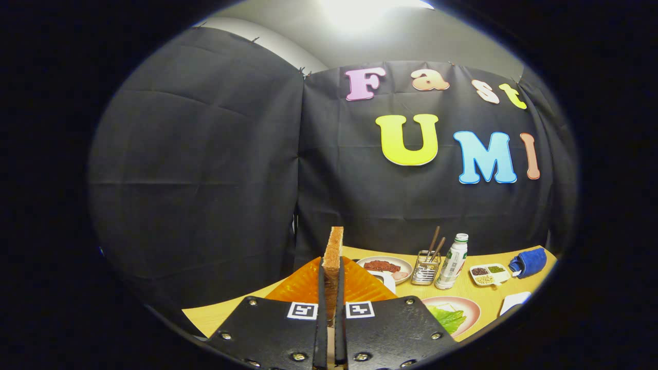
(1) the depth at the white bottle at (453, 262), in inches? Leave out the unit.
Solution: 12.4
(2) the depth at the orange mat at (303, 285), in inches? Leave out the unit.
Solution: 3.5
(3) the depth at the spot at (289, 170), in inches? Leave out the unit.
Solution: 34.9
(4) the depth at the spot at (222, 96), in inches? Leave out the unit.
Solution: 19.4
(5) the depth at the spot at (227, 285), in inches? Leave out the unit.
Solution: 20.2
